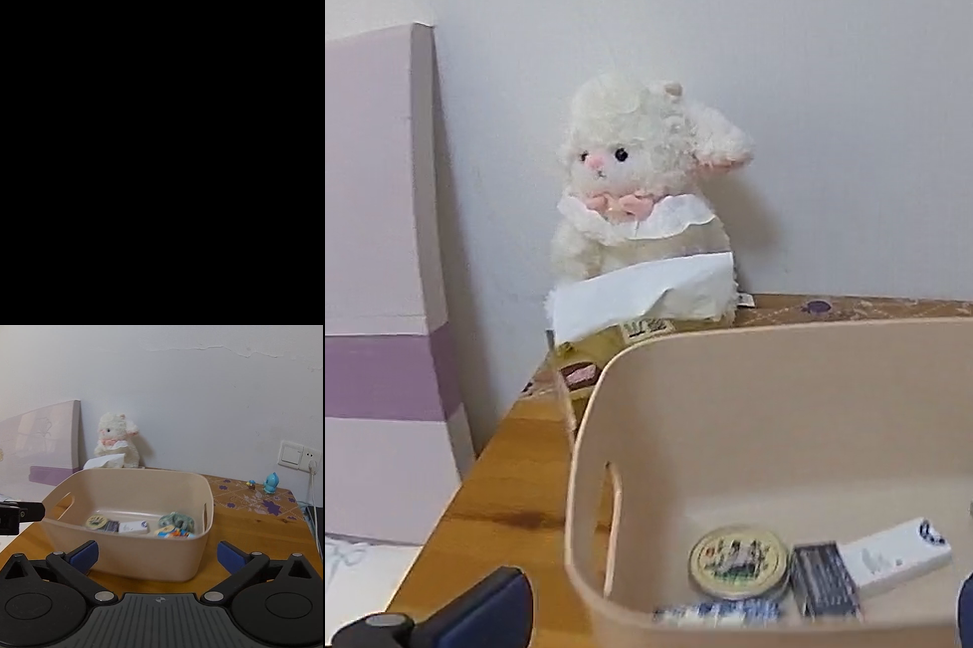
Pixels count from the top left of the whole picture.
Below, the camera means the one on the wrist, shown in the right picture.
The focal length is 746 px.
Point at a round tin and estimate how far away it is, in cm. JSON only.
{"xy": [737, 558], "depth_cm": 38.6}
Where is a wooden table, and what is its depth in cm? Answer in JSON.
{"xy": [508, 470], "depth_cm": 49.5}
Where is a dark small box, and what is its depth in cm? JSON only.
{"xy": [825, 581], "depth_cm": 36.6}
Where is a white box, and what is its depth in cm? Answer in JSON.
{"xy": [896, 558], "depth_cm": 38.9}
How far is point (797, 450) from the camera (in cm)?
43.0
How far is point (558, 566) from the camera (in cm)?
41.5
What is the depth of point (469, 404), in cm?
80.2
